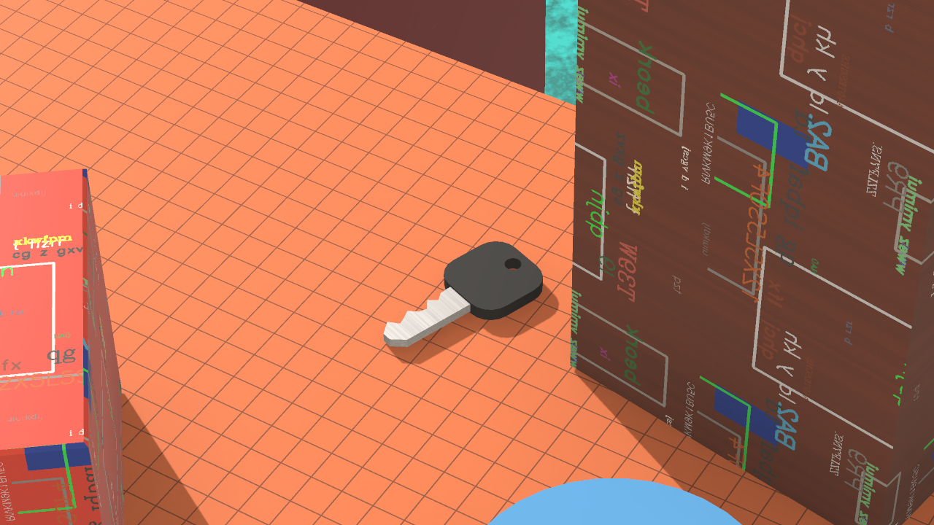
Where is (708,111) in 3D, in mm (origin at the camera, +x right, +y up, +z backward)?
(47, 29, -481)

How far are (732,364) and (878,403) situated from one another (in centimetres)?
3.8

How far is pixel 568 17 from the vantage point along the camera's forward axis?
210.9cm

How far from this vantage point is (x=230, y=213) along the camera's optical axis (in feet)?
1.972

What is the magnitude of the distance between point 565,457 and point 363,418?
4.6 centimetres

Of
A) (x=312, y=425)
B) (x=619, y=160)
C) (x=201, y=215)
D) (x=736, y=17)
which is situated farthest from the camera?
(x=201, y=215)

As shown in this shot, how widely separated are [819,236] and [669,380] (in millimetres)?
71

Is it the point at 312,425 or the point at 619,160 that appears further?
the point at 312,425

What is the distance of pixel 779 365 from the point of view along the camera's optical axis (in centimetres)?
50.9

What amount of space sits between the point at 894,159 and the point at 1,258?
0.578 ft

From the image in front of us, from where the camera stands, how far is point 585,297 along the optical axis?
1.780ft

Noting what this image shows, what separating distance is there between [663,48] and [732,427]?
0.095 m

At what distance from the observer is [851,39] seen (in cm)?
44.4

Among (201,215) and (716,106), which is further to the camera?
(201,215)

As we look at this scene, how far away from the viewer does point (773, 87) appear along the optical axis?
1.525 ft

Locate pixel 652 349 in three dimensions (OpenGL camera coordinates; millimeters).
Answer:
(40, -19, -536)

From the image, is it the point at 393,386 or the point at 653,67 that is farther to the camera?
the point at 393,386

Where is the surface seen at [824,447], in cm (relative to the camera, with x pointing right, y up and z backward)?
(7.4, -3.8, -51.4)

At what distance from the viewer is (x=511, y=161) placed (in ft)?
2.012

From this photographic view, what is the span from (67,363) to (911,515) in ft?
0.602

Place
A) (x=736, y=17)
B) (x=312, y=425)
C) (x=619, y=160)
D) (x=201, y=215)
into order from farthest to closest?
(x=201, y=215)
(x=312, y=425)
(x=619, y=160)
(x=736, y=17)

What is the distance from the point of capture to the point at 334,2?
4.748 ft

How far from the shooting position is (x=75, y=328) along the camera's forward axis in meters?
0.478
